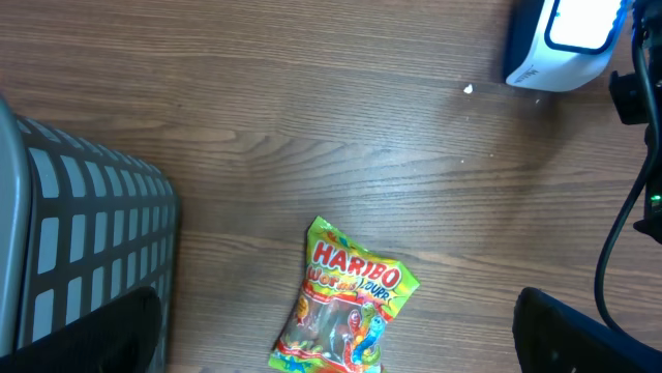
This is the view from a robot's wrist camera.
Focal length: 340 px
the packet near (359, 285) z-depth	14.7 inches
sideways offset of the packet near (359, 285) from fingertips	Right by 1.1 inches
